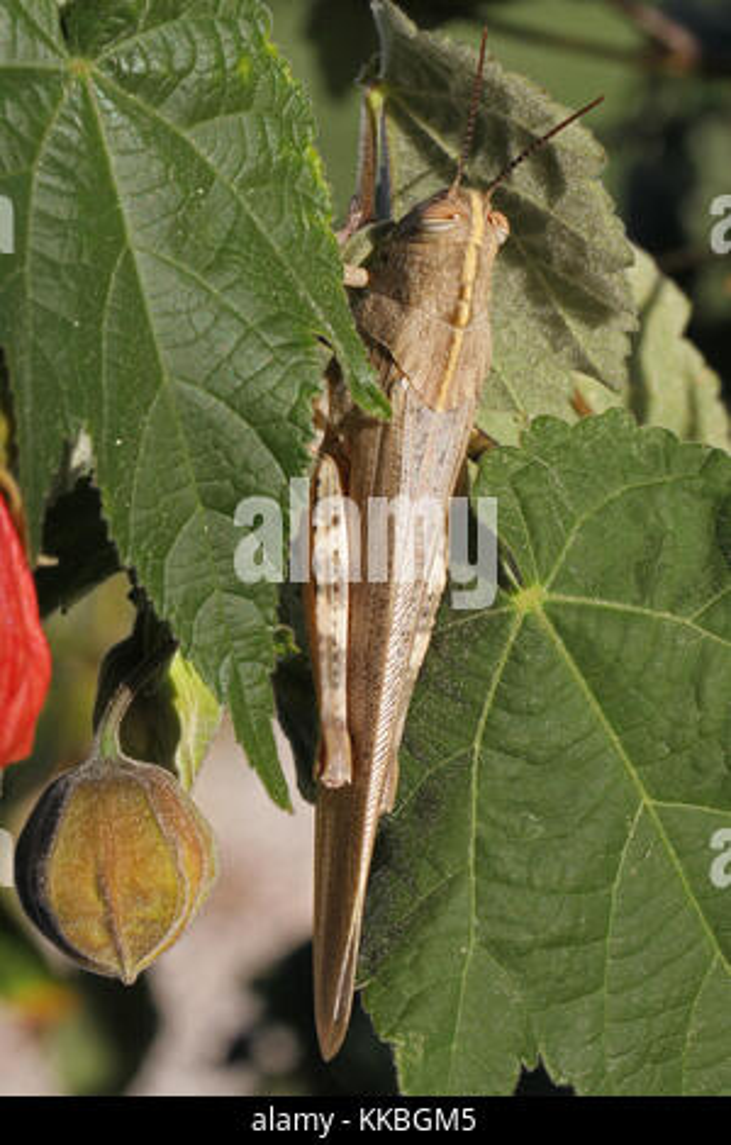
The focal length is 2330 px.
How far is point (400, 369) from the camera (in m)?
0.156
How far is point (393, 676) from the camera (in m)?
0.156
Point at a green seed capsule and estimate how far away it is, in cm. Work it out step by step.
Position in the image: (115, 858)
Edges: (110, 975), (120, 690)
Span in pixels = √((120 - 110)² + (975 - 690)²) = 285 px
Physical span ≈ 1.9 cm
Distance from the camera = focal length · physical span / span in pixels = 2330 · 1.9 / 285 = 15.5 cm
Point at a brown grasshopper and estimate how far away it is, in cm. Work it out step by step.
Position in the image: (366, 468)
Edges: (322, 1053), (483, 37)
Span in pixels = √((483 - 322)² + (1053 - 37)²) = 1029 px
Physical span ≈ 6.9 cm
Distance from the camera = focal length · physical span / span in pixels = 2330 · 6.9 / 1029 = 15.6 cm
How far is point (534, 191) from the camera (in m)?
0.163
